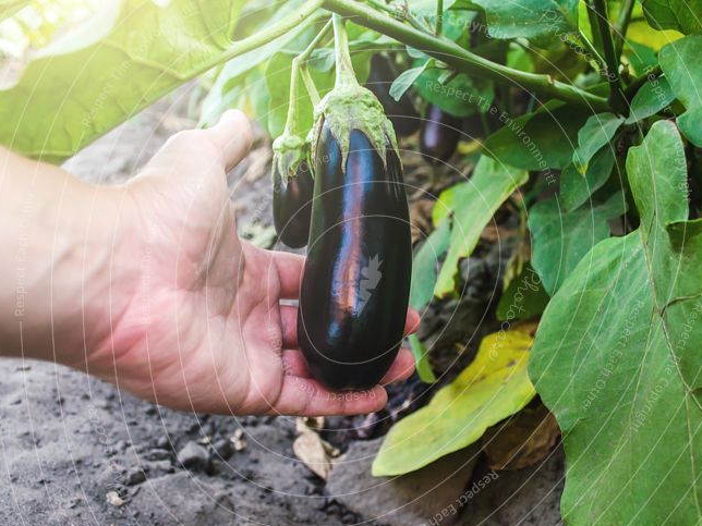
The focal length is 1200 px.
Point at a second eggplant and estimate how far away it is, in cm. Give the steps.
Pixel: (439, 135)
Opposite edges: (436, 163), (442, 109)
Size in pixels = sqrt((442 - 436)^2 + (163 - 109)^2) = 54 px
Physical size: about 3.6 cm
Depth = focal length * physical size / size in pixels = 1200 * 3.6 / 54 = 80.0 cm
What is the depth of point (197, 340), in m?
0.60
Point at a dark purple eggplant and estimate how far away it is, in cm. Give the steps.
Pixel: (355, 237)
Opposite edges: (342, 22), (352, 388)
Size in pixels = sqrt((352 - 342)^2 + (388 - 22)^2) = 366 px
Physical size: about 17.9 cm
Depth = focal length * physical size / size in pixels = 1200 * 17.9 / 366 = 58.7 cm
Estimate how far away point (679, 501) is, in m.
0.56
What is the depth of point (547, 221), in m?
0.64
